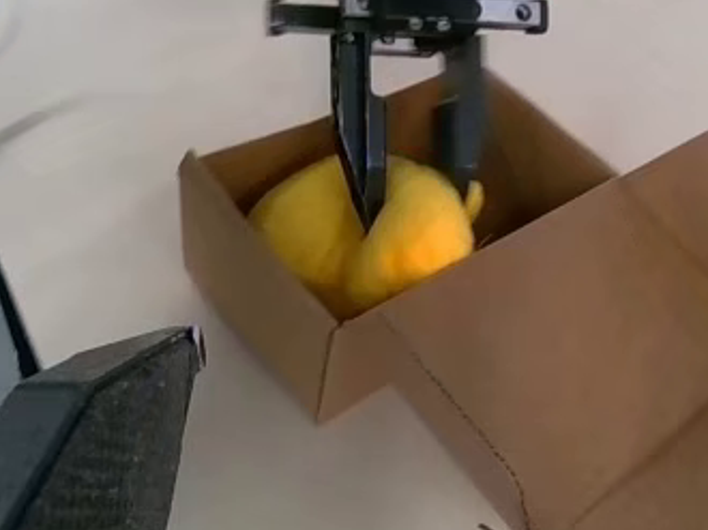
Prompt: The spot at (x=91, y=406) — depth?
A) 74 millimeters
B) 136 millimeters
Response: A)

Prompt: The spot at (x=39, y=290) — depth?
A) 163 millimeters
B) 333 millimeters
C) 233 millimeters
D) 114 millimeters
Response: B)

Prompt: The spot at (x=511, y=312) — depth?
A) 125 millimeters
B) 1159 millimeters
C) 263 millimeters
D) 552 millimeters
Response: C)

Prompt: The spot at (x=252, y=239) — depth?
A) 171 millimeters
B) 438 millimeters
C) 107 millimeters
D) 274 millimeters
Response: D)

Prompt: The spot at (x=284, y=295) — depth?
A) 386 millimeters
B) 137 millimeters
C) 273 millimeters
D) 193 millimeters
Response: C)

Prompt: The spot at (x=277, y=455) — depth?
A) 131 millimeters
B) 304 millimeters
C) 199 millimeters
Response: B)

